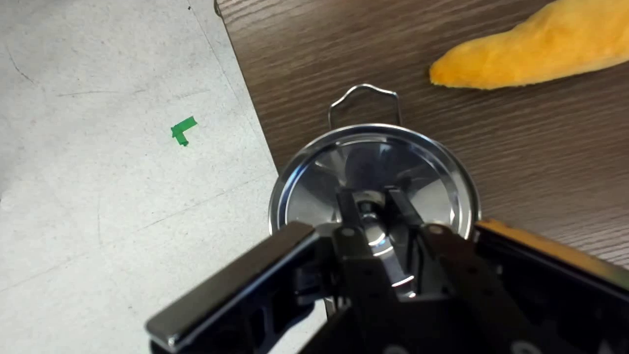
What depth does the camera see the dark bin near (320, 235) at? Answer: dark bin not visible
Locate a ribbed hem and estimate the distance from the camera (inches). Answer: not in the image
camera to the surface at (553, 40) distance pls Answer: ~6.2 inches
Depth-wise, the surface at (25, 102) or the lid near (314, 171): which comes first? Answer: the lid near (314, 171)
